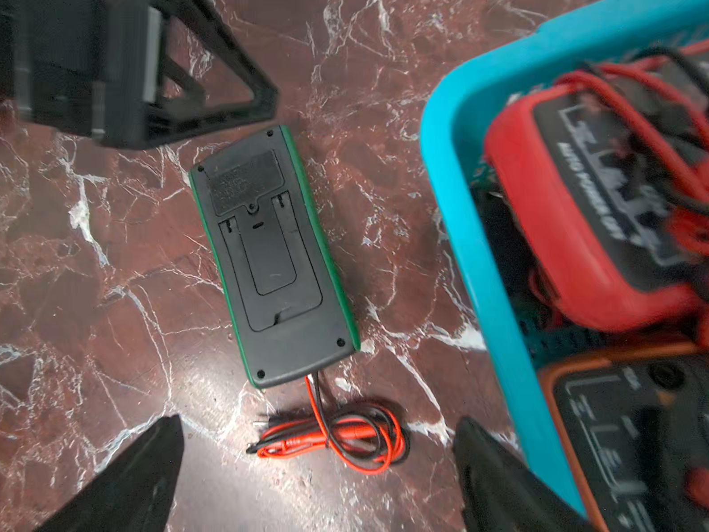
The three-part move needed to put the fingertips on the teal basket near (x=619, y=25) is 12.9 centimeters right, 11.4 centimeters up and 9.4 centimeters forward.
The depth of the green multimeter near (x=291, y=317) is 19.9 centimeters.
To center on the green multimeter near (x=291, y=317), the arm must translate left.
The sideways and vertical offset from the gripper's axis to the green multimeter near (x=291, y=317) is 1.5 centimeters left and 3.3 centimeters down.
